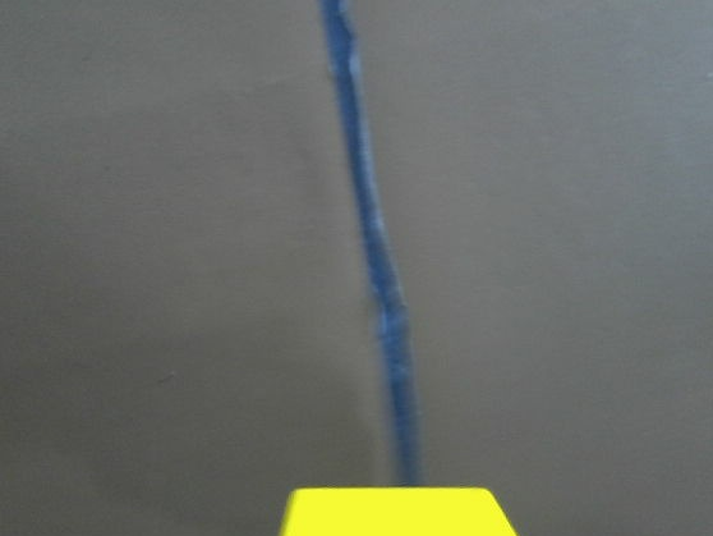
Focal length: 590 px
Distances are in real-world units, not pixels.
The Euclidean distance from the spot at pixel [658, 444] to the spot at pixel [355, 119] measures 15.0 cm.
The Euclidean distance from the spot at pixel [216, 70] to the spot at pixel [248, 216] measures 4.9 cm.
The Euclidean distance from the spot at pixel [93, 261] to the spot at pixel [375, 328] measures 9.6 cm.
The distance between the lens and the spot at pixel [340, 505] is 14.0 cm.
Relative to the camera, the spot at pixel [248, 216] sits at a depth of 19.6 cm.
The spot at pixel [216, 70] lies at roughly 19.3 cm from the camera.
